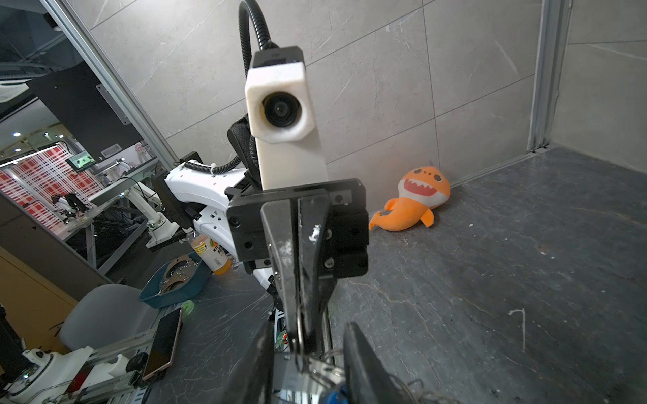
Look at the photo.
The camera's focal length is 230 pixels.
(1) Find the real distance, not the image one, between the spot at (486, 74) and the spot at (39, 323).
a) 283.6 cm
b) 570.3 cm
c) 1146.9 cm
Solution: a
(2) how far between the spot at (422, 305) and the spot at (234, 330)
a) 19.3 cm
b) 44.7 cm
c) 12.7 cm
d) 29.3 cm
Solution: b
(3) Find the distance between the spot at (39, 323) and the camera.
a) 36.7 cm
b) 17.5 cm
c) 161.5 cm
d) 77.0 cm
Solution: c
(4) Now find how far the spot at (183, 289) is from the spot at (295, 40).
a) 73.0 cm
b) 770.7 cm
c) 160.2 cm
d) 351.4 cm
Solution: a
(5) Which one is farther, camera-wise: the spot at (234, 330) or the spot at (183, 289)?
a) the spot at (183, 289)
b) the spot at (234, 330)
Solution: a
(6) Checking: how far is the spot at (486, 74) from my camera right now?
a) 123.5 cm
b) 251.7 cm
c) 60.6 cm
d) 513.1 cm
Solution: c
